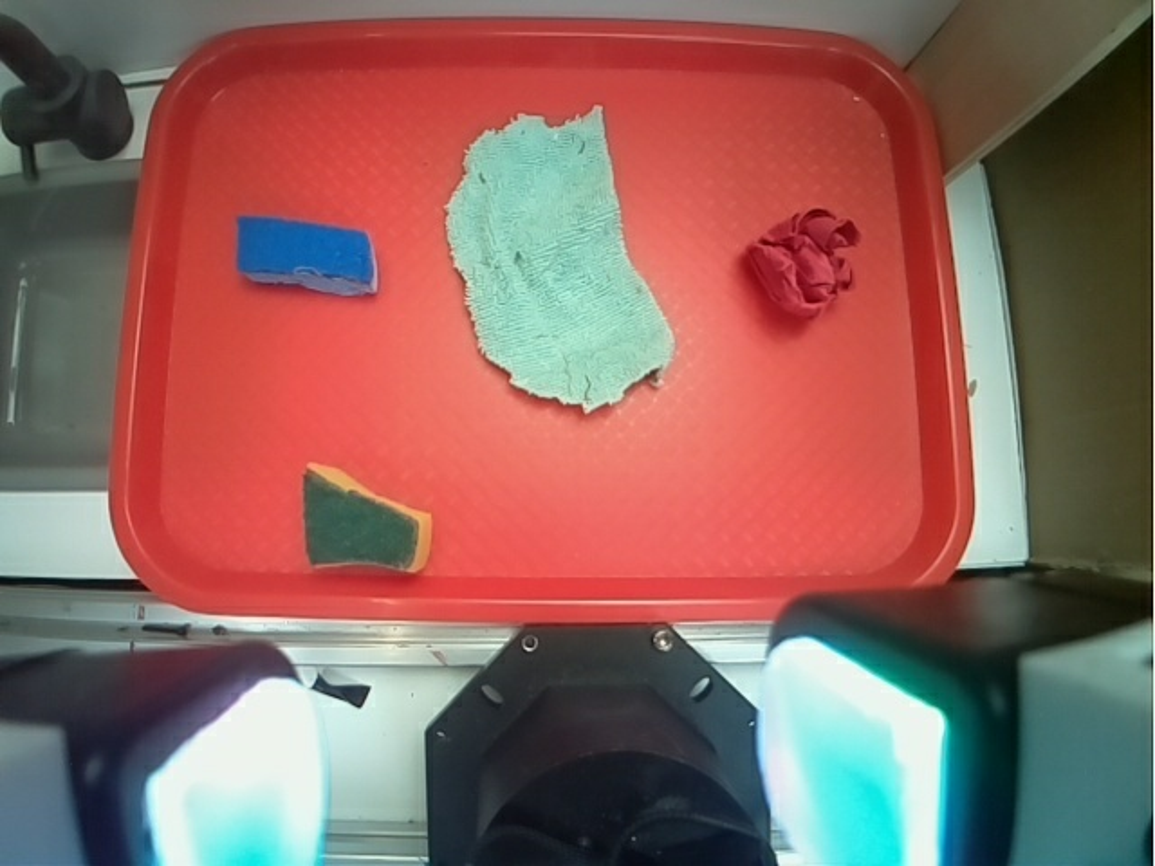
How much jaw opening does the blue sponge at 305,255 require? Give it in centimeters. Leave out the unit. 3.1
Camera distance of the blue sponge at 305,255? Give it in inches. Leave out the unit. 10.7
